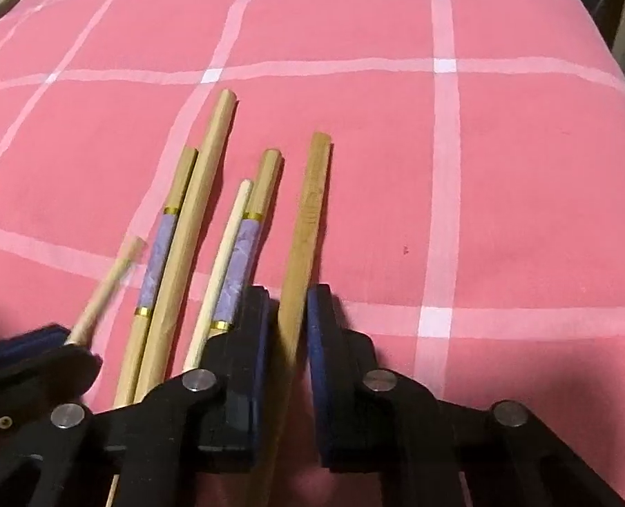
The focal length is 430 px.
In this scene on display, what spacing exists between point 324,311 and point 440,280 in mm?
39

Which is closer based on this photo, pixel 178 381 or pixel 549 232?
pixel 178 381

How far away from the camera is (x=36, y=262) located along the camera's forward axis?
0.494ft

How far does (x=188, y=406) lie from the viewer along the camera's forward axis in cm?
7.5

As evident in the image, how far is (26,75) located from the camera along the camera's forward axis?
0.692ft

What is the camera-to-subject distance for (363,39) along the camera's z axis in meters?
0.173

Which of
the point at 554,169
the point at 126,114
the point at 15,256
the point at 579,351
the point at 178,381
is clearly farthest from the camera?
the point at 126,114

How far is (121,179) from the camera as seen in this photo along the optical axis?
0.163 m

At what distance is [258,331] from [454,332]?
0.185 feet

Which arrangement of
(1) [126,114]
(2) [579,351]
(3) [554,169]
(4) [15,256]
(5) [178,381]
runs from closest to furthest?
(5) [178,381]
(2) [579,351]
(3) [554,169]
(4) [15,256]
(1) [126,114]

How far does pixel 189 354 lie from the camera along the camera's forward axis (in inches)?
4.87

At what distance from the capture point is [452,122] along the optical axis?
0.479 feet

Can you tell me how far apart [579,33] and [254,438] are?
21.6 cm

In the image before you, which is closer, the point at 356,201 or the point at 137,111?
the point at 356,201

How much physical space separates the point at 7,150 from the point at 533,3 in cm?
29.2

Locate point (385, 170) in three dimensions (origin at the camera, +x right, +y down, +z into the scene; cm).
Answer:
(2.5, -2.8, 14.4)

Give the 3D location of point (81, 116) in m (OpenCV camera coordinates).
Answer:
(-0.117, -0.066, 0.183)

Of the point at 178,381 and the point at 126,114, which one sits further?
the point at 126,114

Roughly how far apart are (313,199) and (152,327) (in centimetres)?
6.7

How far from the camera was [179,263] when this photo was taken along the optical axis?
13.6cm

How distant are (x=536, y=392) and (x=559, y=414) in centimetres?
1.0

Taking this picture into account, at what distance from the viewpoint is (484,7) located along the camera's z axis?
0.170 metres

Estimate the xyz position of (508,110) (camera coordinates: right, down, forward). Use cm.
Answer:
(7.6, -5.2, 14.3)
